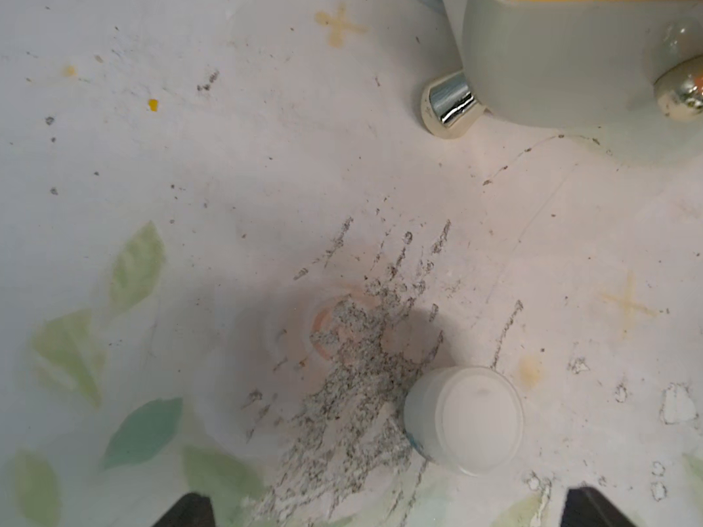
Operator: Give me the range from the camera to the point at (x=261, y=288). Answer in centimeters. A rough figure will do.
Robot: 17 cm
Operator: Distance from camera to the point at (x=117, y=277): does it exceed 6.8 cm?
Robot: yes
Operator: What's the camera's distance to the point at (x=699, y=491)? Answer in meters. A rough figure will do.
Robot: 0.19 m
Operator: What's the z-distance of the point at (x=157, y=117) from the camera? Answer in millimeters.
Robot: 178 mm
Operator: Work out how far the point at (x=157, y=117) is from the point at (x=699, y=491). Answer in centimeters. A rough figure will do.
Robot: 28 cm
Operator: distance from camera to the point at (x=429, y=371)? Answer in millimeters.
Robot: 171 mm
